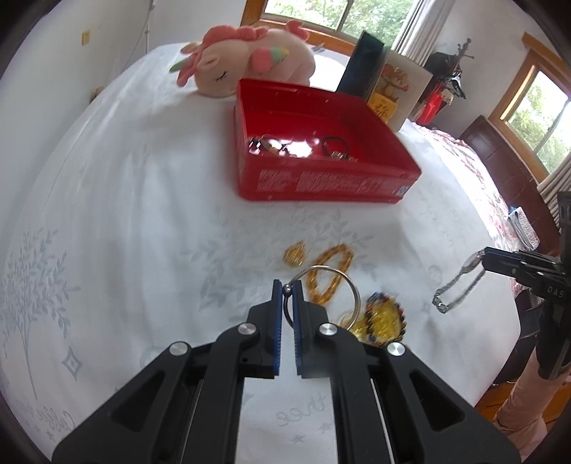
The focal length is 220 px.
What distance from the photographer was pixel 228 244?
0.693 feet

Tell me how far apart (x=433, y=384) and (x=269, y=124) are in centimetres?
38.9

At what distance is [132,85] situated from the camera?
0.36m

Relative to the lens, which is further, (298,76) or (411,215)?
(298,76)

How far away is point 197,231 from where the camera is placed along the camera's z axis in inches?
8.27

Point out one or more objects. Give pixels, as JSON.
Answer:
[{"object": "silver bangle", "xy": [342, 282]}]

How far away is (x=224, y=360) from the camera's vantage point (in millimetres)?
62

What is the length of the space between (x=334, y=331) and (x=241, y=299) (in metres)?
0.12

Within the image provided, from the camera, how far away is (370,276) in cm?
23.1

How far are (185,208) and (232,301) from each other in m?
0.12

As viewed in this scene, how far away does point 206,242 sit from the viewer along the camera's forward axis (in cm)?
20.7

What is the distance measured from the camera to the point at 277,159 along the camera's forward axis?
0.20m

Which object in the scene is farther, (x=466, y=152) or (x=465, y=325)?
(x=466, y=152)

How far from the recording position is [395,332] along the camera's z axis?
0.645 feet

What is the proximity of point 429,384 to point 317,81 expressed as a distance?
0.75 meters

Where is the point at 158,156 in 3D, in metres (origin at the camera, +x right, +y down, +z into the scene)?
(-0.177, -0.109, 0.251)

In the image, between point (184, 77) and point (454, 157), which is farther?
point (454, 157)

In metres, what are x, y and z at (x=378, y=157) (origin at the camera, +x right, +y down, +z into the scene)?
(0.165, -0.139, 0.352)
